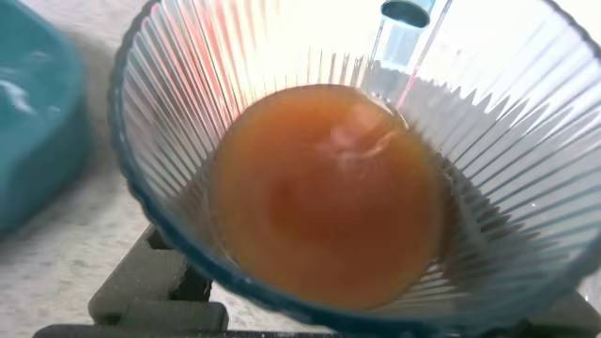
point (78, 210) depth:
9.1 in
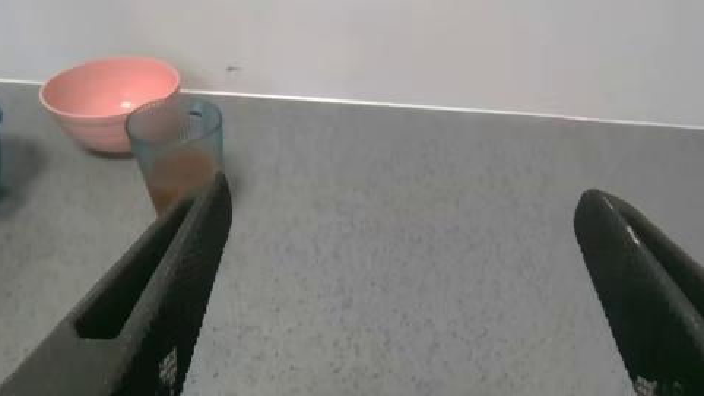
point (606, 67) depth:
26.3 in
